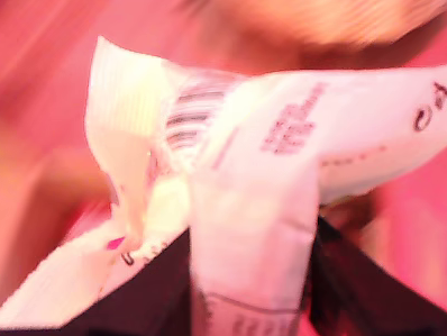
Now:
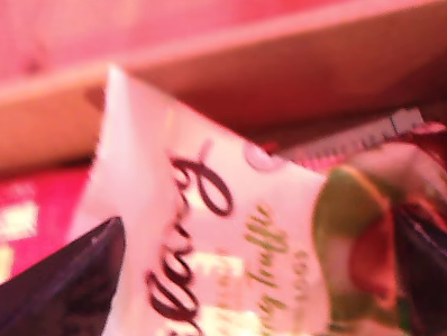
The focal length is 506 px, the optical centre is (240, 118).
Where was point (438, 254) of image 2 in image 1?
on the gripper
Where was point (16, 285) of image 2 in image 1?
on the gripper
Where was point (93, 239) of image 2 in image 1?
on the gripper
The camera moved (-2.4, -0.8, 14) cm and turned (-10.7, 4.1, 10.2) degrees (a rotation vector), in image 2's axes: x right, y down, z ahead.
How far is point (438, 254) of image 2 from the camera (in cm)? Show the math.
Match in image 1: it moves with the camera, so can't triangulate
Estimated depth ≈ 10.6 cm
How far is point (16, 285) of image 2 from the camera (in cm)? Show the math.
Match in image 1: it moves with the camera, so can't triangulate
Estimated depth ≈ 9.5 cm
